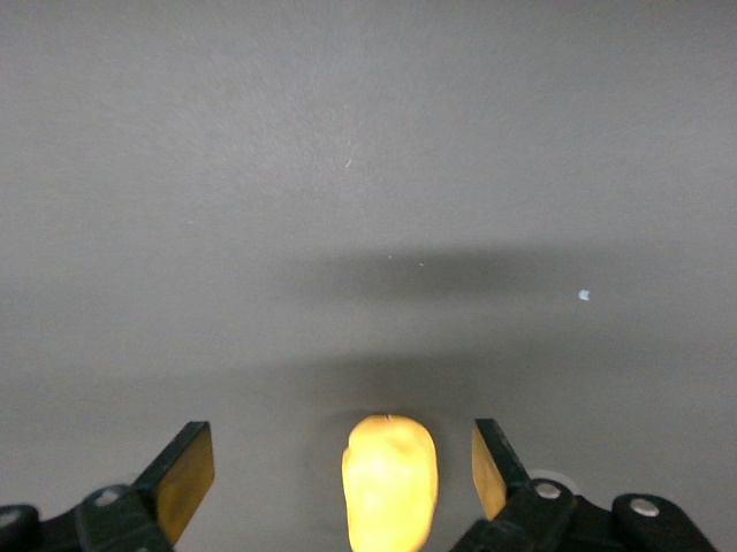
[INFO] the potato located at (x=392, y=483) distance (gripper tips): 0.098 m
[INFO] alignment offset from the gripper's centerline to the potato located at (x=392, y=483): right by 0.021 m, then down by 0.057 m
